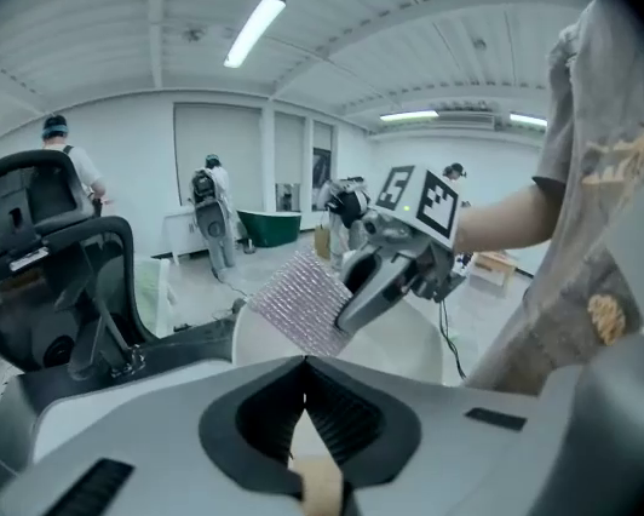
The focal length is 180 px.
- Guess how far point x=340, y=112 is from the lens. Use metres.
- 3.66 m
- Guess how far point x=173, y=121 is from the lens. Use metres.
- 1.96 m
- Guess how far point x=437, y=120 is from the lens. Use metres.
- 3.15 m
